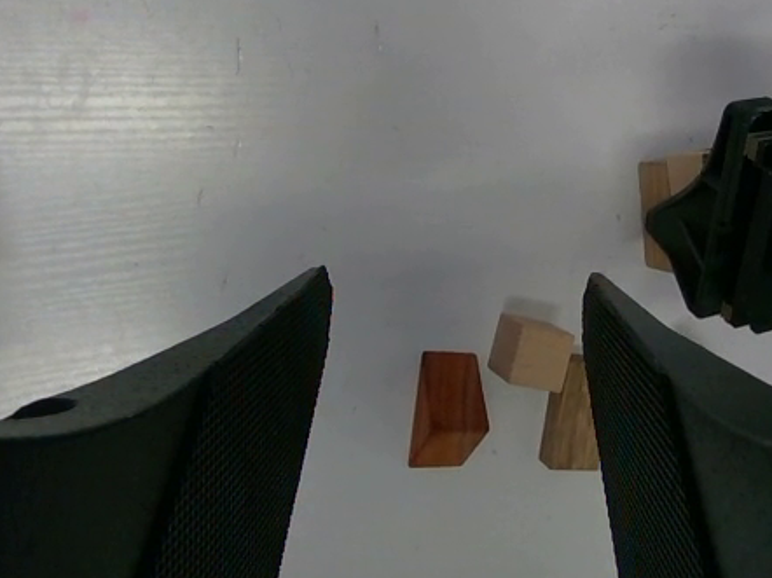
What is the current distance between the fingertips and the tan cube located at (530, 353) in millimeters? Say it as you would aloud. -> One hundred ninety-five millimetres.
